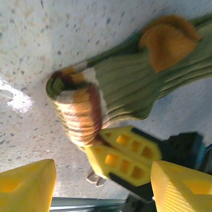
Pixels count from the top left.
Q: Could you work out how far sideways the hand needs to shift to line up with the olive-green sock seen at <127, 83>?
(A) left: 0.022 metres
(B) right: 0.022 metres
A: (B) right: 0.022 metres
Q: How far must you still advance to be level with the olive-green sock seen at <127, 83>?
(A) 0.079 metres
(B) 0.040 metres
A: (A) 0.079 metres
